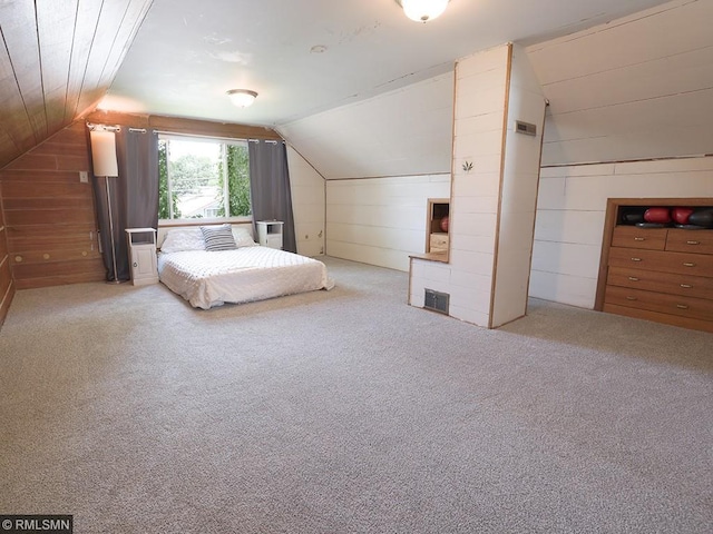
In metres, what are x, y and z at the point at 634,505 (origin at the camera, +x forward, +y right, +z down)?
(1.46, 1.07, 0.92)

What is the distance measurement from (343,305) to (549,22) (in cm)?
291

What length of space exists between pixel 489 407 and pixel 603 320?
2185mm

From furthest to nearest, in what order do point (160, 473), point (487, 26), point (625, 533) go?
point (487, 26), point (160, 473), point (625, 533)

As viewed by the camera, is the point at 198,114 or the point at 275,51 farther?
the point at 198,114

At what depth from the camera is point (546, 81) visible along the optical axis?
128 inches

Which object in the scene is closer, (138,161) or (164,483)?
(164,483)

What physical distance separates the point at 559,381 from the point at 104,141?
17.5 ft

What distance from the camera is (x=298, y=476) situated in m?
1.58

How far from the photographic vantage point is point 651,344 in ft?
9.89

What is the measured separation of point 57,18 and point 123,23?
0.83m

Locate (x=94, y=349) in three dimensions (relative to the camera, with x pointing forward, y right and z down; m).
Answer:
(2.83, -1.96, 0.62)

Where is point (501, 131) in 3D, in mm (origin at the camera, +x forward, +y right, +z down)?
(3045, 1173, -1092)

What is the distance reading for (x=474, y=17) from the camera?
2.51 m

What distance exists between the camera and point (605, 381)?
2.43 meters

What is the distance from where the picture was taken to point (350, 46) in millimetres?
2975

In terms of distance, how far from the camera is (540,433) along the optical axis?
189 cm

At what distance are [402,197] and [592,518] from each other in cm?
473

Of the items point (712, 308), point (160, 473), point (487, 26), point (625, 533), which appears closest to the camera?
point (625, 533)

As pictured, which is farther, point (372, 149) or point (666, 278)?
point (372, 149)

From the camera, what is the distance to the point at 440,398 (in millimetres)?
2195

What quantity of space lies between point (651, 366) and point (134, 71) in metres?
4.89

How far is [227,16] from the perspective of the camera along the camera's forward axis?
246cm
